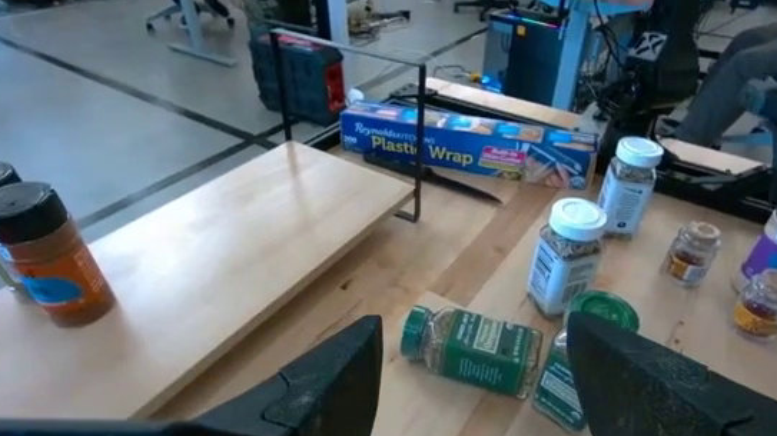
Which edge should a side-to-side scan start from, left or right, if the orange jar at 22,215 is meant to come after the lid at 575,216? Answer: right
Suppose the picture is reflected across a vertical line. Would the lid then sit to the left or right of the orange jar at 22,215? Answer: left
